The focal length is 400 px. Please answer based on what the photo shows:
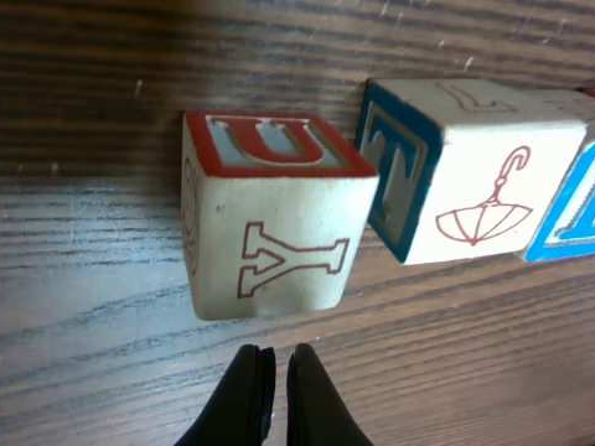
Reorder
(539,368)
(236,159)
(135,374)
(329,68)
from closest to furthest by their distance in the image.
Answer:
(236,159), (329,68), (135,374), (539,368)

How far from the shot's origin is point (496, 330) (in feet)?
0.57

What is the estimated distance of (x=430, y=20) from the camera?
0.286 feet

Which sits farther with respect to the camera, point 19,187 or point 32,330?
point 32,330

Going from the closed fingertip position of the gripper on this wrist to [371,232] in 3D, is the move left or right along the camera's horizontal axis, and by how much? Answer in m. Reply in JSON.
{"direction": "right", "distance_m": 0.029}

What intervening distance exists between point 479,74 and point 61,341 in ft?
0.42

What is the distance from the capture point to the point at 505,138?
72 mm

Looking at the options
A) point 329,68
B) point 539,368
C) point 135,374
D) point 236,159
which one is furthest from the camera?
point 539,368

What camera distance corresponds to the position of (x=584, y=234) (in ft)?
0.31

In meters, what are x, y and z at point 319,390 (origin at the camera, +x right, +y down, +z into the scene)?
(0.004, 0.029, 0.070)

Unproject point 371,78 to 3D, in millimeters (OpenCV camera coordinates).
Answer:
(16, -32, 90)

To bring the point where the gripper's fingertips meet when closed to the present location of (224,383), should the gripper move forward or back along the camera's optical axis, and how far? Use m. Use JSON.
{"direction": "back", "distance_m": 0.023}

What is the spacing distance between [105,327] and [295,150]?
7.6 centimetres

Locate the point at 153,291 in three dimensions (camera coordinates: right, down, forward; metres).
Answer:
(-0.039, 0.019, 0.106)

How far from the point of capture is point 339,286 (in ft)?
0.26

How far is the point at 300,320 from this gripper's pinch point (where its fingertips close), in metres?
0.04

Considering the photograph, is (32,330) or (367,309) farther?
(367,309)

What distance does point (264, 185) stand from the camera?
6.2 cm

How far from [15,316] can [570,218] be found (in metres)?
0.13

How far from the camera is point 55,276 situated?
93mm

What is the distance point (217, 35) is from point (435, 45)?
4.8 cm

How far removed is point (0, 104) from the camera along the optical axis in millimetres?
70

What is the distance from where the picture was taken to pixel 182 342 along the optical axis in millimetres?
120

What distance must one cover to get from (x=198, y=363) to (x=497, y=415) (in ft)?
0.60

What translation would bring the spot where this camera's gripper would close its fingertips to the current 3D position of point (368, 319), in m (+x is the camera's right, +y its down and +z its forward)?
(0.033, -0.001, 0.047)

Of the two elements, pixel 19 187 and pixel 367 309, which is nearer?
pixel 19 187

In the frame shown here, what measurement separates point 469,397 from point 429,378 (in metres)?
0.04
